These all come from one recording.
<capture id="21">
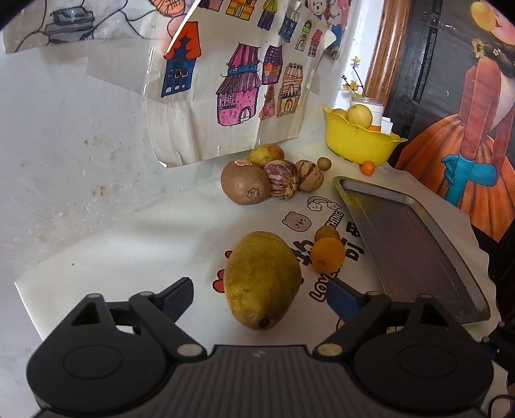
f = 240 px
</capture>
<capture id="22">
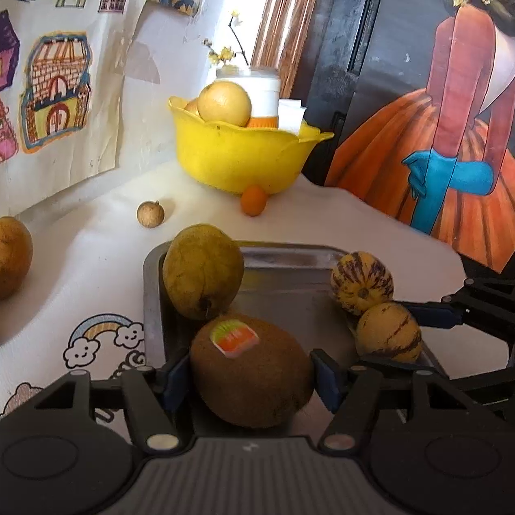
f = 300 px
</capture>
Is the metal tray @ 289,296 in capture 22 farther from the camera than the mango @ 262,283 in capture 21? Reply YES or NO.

YES

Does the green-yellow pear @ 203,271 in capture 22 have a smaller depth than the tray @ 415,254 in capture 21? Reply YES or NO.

YES

